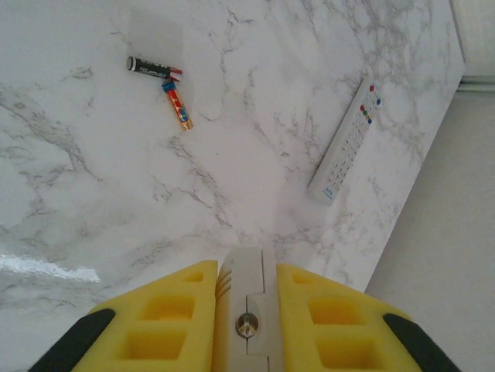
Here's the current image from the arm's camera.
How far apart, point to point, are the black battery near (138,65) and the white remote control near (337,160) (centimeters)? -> about 27.3 centimeters
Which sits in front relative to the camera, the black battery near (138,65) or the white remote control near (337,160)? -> the black battery
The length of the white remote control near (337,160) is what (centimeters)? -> about 17.9 centimeters
